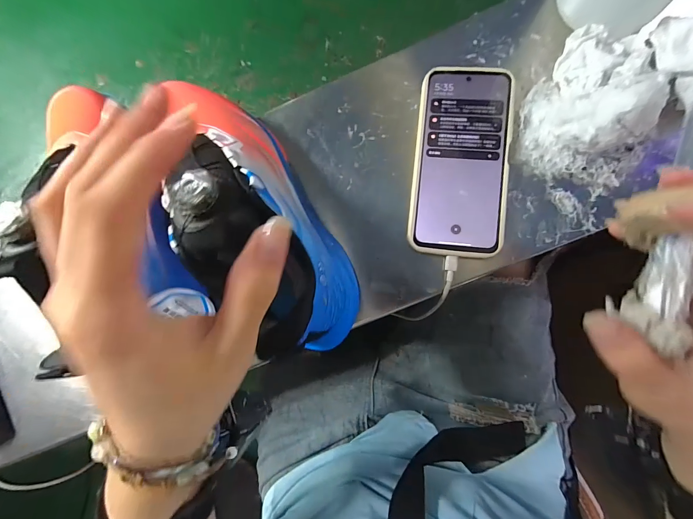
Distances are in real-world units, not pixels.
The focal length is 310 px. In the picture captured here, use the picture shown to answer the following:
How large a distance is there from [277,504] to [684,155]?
17.96 inches

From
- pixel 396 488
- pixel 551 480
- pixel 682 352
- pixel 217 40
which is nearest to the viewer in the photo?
pixel 682 352

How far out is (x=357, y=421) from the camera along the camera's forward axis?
0.365 m

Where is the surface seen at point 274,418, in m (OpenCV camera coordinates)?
(-0.097, 0.215, 0.418)

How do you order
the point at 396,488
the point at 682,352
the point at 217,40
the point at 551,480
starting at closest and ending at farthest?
the point at 682,352
the point at 396,488
the point at 551,480
the point at 217,40

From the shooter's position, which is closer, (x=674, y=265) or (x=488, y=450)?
(x=674, y=265)

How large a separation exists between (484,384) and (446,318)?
0.268 ft

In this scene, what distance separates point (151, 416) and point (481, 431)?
0.325 metres

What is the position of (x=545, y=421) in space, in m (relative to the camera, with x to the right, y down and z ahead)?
(0.222, 0.181, 0.348)

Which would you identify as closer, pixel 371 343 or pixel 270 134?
pixel 270 134

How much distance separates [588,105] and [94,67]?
54.4 centimetres

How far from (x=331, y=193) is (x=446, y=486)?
294 millimetres

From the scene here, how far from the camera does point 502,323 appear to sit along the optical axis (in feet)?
1.130

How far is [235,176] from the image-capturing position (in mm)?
204

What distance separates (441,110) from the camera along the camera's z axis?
0.938ft

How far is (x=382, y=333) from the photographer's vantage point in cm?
44.5

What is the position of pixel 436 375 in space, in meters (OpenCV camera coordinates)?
(0.111, 0.144, 0.384)

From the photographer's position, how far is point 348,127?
1.013 feet

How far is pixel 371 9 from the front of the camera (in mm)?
358

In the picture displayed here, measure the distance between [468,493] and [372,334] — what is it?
21.0 cm

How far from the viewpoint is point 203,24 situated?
0.372 m

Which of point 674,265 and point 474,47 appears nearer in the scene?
point 674,265

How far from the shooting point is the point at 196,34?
371 mm
